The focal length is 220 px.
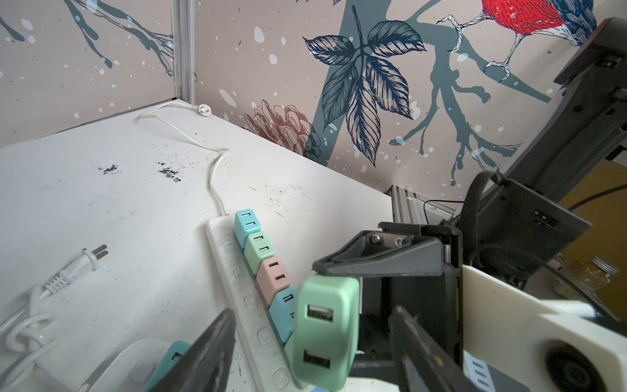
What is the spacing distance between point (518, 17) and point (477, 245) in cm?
51.6

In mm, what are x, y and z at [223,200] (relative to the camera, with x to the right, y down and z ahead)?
(-173, 17, 429)

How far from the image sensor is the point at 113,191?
36.6 centimetres

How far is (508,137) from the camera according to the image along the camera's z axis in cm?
55.2

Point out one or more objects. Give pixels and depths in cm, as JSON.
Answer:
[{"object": "long strip", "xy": [239, 271], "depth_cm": 30.1}, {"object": "green plug", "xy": [326, 326], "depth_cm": 9.7}]

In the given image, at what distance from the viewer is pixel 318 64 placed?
569 mm

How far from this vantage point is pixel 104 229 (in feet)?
1.037

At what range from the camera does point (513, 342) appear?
4.34 inches

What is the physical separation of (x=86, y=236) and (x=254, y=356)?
11.00 inches

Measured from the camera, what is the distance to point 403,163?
652mm

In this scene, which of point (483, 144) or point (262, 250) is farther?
point (483, 144)

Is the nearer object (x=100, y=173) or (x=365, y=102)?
(x=100, y=173)

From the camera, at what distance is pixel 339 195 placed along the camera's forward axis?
1.874 ft

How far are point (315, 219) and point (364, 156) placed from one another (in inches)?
11.69

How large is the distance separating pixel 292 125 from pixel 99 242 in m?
0.513

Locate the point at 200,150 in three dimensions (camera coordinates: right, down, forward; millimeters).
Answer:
(-264, -90, 522)

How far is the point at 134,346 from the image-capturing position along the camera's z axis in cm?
21.3

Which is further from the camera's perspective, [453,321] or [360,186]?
[360,186]
